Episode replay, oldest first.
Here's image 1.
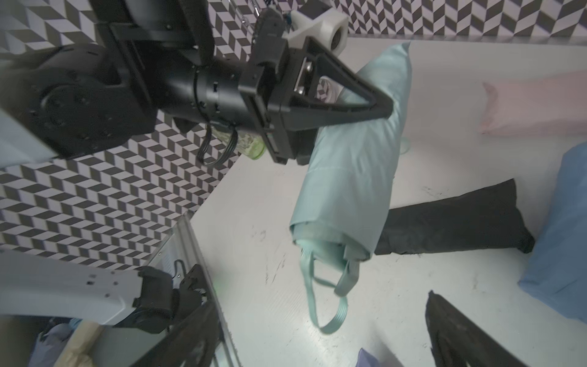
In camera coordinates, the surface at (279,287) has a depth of 37.4 cm.
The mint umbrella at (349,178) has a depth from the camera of 13.6 cm.
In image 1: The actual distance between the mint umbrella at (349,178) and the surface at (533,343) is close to 25.7 cm.
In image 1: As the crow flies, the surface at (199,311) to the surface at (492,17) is 57.1 cm.
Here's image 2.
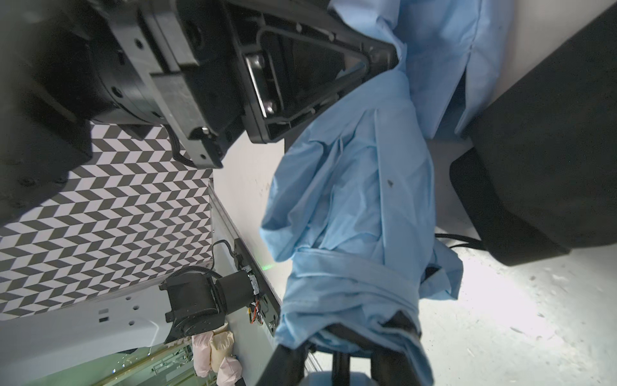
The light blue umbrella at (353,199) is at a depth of 8.4 cm.
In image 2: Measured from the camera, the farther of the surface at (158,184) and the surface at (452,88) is the surface at (158,184).
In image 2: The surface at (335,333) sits 6.7 cm from the camera.
